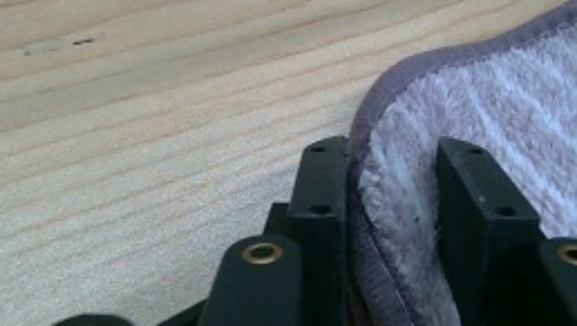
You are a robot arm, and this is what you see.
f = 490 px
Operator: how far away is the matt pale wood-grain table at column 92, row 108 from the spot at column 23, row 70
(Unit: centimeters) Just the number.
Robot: 2.1
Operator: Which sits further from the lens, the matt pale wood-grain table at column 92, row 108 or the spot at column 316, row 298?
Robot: matt pale wood-grain table at column 92, row 108
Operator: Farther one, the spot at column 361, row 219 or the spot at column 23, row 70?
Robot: spot at column 23, row 70
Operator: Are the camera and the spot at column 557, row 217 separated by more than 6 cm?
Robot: Yes
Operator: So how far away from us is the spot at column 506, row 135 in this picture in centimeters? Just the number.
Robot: 10.7
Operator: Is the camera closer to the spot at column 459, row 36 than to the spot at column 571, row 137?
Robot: No
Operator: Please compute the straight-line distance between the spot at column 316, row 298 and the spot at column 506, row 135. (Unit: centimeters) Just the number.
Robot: 6.2
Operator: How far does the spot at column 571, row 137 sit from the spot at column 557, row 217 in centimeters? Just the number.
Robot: 2.9
